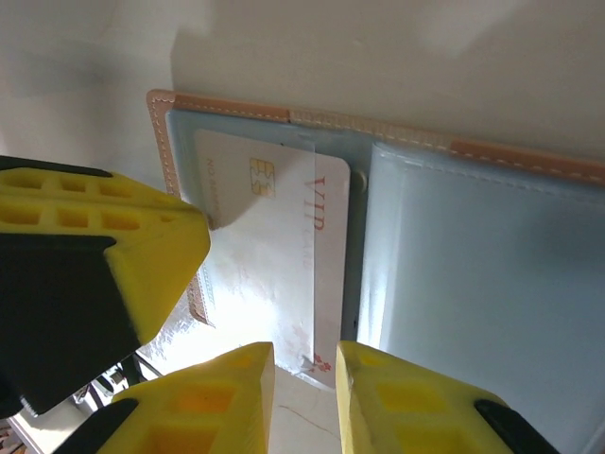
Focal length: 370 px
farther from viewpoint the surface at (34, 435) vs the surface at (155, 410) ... The surface at (34, 435)
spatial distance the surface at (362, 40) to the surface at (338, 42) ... 0.6 centimetres
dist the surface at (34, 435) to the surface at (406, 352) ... 60.2 centimetres
